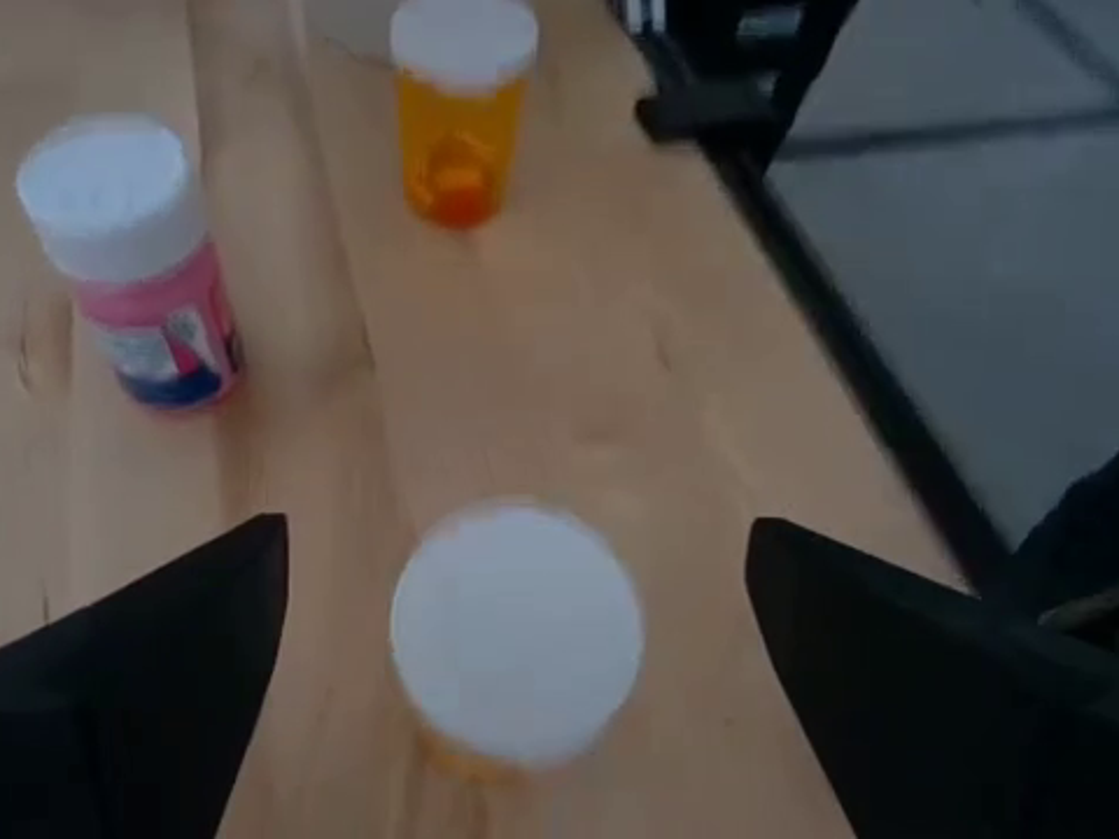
Input: Looking at the picture, what's the actual width of the white cap seen at [518, 637] (inches)?
Output: 1.7
Input: Compare the bottle seen at [110, 189] with the white cap seen at [518, 637]: which one is closer to the camera?
Output: white cap
